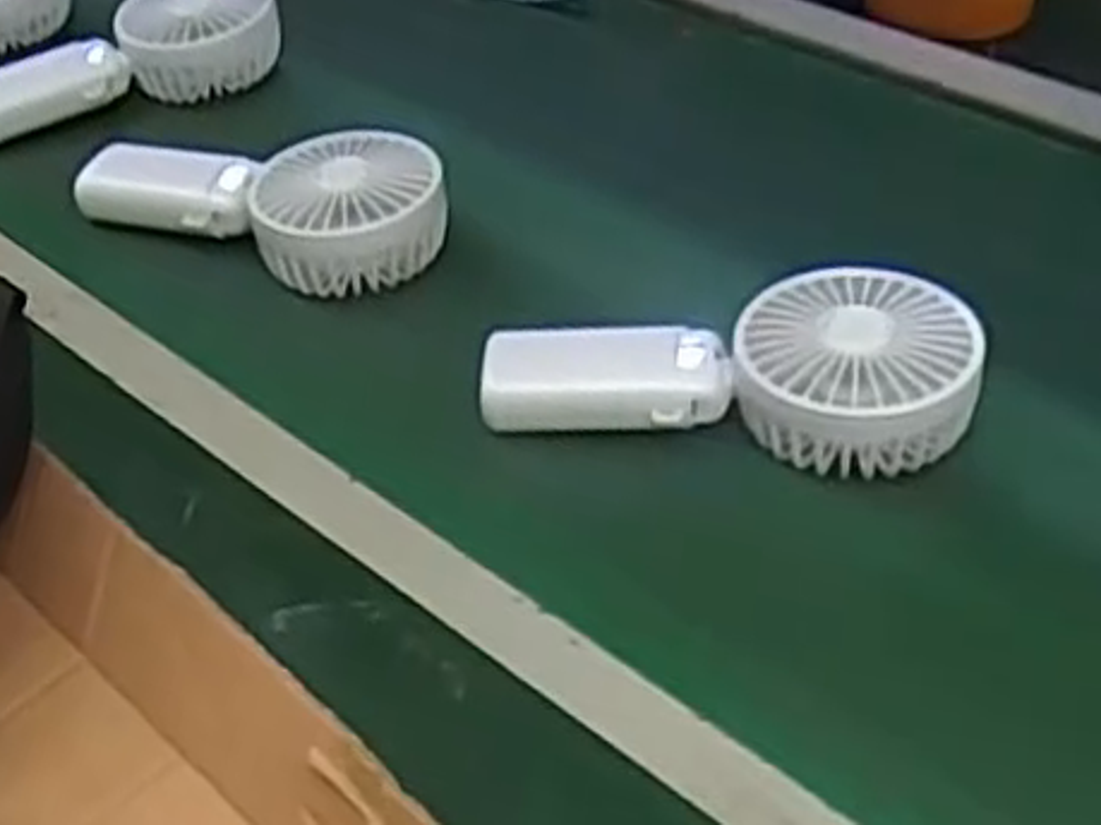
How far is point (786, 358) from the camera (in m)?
0.573
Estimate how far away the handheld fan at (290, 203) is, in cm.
72.2
